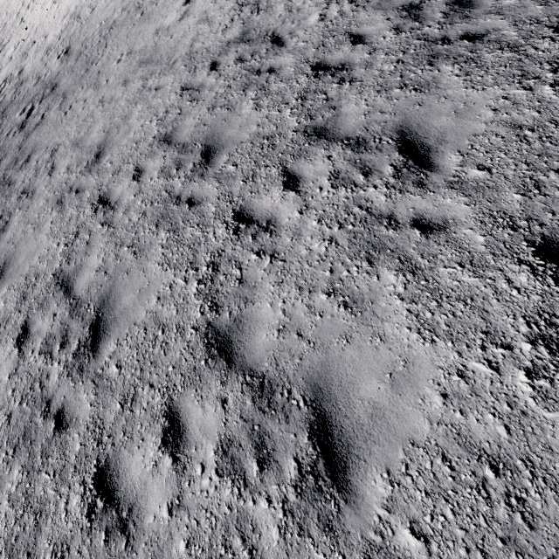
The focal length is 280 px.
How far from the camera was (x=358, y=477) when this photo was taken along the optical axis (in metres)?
2.64

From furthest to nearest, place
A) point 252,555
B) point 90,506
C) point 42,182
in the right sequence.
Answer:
point 42,182 → point 90,506 → point 252,555

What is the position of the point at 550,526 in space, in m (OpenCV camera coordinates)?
(2.06, 1.87, 2.12)

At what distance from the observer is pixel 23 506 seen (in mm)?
3682

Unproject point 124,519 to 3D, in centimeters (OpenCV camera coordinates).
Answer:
(-176, 272, 317)

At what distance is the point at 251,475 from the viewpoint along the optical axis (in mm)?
2949

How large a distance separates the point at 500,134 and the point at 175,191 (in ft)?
18.3

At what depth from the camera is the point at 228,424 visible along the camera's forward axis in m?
3.27

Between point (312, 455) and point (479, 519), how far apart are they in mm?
1416

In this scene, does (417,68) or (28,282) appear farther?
(28,282)

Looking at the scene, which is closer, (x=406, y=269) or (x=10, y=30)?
(x=406, y=269)

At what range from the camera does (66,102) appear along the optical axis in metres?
11.1

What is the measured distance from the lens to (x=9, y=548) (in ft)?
11.4

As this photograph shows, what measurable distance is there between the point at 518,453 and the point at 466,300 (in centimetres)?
142

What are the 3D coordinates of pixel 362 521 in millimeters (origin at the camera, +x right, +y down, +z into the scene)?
(735, 2158, 2488)

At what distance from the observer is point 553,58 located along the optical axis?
413 cm

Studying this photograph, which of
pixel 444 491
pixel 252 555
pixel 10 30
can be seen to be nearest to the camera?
pixel 444 491

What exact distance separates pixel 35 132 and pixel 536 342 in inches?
618

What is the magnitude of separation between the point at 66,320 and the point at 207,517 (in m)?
4.20

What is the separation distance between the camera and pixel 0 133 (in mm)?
12562

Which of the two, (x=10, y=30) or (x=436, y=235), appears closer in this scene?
(x=436, y=235)

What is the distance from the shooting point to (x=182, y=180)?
5.94 metres

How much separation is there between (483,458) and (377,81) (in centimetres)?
600
